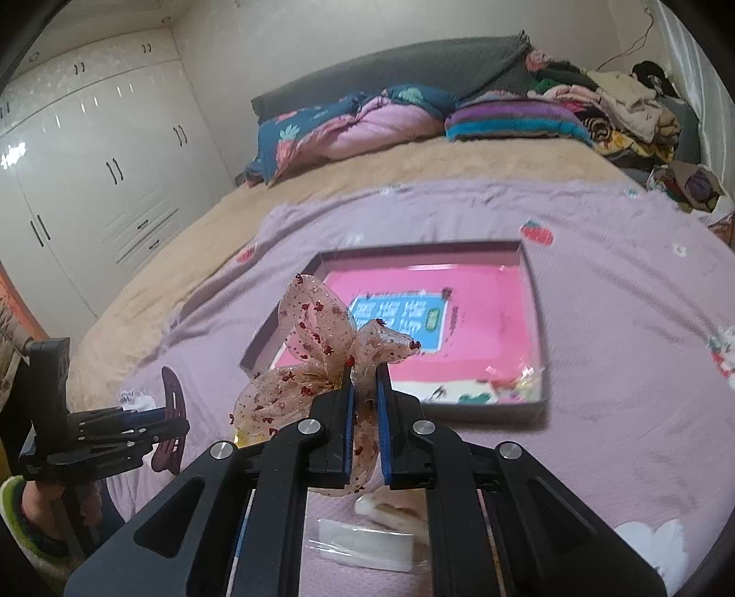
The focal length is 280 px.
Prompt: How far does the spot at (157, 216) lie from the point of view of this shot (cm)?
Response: 182.5

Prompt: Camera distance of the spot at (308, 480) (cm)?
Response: 6.3

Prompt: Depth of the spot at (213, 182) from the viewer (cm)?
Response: 233.6

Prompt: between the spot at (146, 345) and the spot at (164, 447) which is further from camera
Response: spot at (146, 345)

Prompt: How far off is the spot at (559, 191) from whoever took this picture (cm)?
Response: 44.9

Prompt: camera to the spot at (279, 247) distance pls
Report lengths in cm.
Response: 56.5

